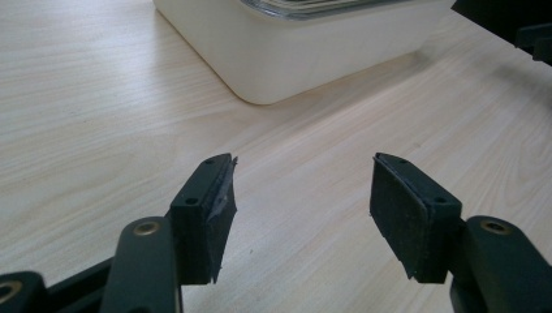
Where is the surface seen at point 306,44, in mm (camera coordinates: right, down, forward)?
(21, -76, 193)

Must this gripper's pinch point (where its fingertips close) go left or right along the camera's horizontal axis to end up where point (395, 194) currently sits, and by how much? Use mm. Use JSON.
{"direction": "right", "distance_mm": 26}

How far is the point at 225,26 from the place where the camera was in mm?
193

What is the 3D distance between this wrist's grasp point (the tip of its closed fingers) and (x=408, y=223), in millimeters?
46

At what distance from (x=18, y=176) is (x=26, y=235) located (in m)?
0.037

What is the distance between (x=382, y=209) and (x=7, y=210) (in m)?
0.178

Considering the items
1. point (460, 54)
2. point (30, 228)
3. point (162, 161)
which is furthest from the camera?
point (460, 54)

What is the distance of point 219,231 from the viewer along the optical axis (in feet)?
0.264

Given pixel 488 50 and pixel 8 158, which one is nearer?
pixel 8 158

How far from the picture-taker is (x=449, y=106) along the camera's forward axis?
0.989 ft

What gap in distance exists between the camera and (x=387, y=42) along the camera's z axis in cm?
27.6

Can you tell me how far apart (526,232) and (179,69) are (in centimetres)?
30.1

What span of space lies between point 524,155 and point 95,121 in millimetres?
374

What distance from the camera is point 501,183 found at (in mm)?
243

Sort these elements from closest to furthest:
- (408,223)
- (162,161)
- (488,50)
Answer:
(408,223), (162,161), (488,50)

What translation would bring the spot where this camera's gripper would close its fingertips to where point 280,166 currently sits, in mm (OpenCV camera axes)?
(-7, -1, 85)

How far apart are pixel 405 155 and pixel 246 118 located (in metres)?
0.135

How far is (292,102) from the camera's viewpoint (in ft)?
0.797

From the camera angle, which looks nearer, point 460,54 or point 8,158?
point 8,158

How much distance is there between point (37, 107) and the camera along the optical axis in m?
0.182

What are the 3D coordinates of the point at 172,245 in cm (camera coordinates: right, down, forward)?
(-2.3, 2.0, 6.2)

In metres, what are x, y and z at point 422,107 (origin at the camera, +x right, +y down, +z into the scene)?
(0.149, -0.050, 0.287)

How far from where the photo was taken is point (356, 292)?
0.515 ft

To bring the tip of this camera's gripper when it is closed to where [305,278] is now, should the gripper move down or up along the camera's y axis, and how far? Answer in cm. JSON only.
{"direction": "down", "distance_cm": 6.0}

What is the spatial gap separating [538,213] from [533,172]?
0.051 meters

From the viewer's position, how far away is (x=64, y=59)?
0.213 m

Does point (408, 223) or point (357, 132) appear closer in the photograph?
point (408, 223)
